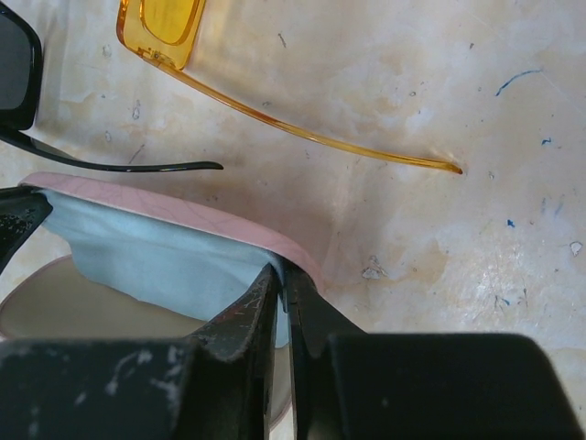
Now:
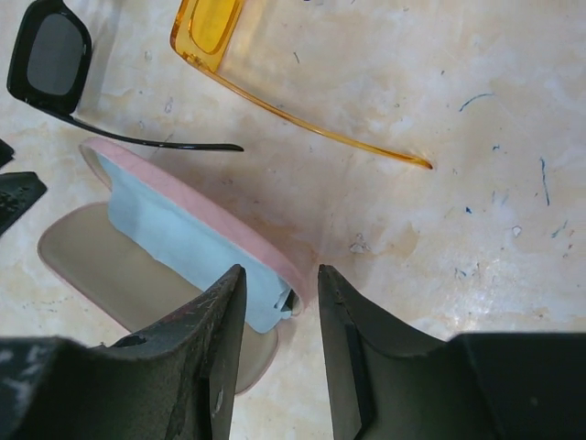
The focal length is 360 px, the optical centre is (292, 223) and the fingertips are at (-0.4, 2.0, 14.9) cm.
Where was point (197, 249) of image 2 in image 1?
[181, 273]
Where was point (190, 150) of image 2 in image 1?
[163, 172]
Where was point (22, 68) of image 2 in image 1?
out of view
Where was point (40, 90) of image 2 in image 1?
out of view
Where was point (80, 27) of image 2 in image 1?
[23, 25]
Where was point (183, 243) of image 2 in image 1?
[165, 271]
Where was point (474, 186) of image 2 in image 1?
[518, 193]
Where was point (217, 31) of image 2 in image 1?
[183, 14]
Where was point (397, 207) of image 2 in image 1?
[419, 222]
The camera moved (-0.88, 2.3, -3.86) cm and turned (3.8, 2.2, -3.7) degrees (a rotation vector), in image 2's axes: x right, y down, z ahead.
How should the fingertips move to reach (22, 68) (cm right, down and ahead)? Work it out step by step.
In image 1: out of view, so can't triangulate
Depth ~ 22.0 cm
Right of the camera ~ -16.8 cm
Down from the camera ~ -9.6 cm
From the fingertips = (right, down, depth) - fingertips = (-16.8, -9.6, 22.0) - (-0.4, 2.0, 14.9) = (-16.4, -11.6, 7.1) cm
Between the fingers? no
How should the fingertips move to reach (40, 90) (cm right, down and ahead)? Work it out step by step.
In image 1: out of view, so can't triangulate
Depth ~ 23.2 cm
Right of the camera ~ -16.5 cm
Down from the camera ~ -8.7 cm
From the fingertips = (right, down, depth) - fingertips = (-16.5, -8.7, 23.2) - (-0.4, 2.0, 14.9) = (-16.1, -10.7, 8.3) cm
Between the fingers? no
